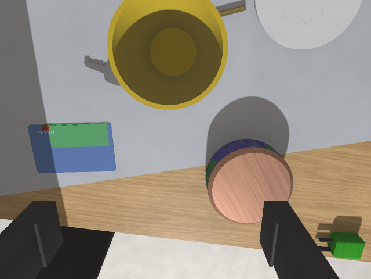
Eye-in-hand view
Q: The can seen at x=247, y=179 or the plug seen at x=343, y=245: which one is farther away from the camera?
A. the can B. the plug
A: B
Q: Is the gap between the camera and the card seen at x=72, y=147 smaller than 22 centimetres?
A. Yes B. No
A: B
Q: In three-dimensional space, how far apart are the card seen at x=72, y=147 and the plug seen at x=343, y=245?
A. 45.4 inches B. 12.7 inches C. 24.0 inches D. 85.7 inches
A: B
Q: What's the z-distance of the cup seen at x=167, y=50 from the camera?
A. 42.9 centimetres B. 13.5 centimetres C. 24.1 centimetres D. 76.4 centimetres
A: C
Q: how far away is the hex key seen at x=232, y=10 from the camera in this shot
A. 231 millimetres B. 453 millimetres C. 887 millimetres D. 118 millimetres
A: A
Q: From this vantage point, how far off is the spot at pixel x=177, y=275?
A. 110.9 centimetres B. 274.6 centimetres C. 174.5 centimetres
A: A
